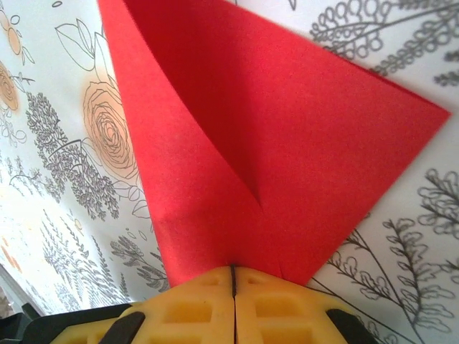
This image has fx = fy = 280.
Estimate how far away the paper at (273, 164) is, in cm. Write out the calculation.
Actual span ≈ 6.3 cm
Opposite edges: (273, 24), (274, 274)
Apparent span = √((274 - 273)² + (274 - 24)²) = 250 px
Depth = focal length · actual span / apparent span = 280 · 6.3 / 250 = 7.1 cm
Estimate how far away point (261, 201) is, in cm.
7.2
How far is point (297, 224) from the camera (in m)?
0.068
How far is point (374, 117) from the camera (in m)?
0.051
